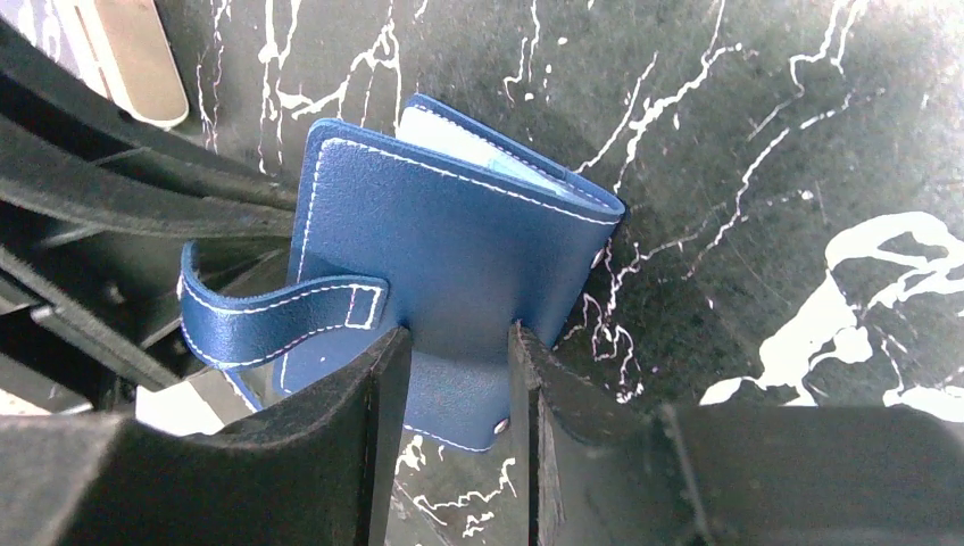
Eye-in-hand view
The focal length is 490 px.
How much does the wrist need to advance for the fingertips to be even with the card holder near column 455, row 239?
0.008 m.
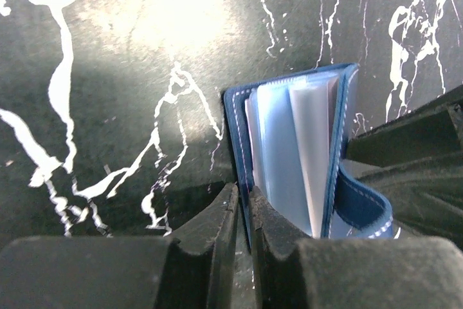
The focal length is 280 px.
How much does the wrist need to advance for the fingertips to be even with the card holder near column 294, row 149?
0.016 m.
